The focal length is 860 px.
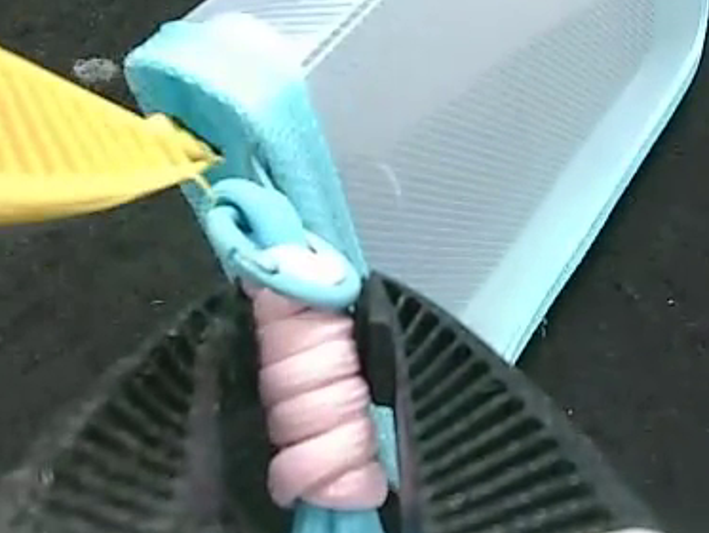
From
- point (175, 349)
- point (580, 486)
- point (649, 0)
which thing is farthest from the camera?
point (649, 0)

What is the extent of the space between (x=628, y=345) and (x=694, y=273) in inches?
1.48

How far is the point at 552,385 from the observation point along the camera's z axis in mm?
245

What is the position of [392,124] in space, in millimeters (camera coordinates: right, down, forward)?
(7, -27, 163)

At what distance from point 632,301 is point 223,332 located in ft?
0.586

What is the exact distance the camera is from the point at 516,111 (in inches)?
7.93

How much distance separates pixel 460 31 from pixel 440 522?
115 millimetres

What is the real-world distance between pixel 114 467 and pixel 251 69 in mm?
62

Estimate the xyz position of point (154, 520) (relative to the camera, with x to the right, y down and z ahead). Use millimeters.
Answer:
(-19, 24, 86)

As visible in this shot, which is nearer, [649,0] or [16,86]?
[16,86]

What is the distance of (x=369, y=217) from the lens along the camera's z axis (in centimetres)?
16.4

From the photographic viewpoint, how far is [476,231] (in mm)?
199

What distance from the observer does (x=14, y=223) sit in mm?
98

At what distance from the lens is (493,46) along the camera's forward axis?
0.186 meters

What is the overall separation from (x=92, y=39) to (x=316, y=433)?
189 millimetres

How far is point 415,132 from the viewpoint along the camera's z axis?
0.169 metres

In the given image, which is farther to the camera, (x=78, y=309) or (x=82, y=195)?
(x=78, y=309)

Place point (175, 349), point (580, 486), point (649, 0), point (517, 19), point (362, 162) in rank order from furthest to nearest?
point (649, 0), point (517, 19), point (362, 162), point (175, 349), point (580, 486)

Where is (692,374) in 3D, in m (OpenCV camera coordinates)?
(0.099, 0.031, 0.255)

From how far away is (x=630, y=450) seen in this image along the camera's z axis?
0.241 m

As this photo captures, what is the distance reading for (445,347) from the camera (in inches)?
4.40

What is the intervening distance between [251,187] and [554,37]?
0.371 ft
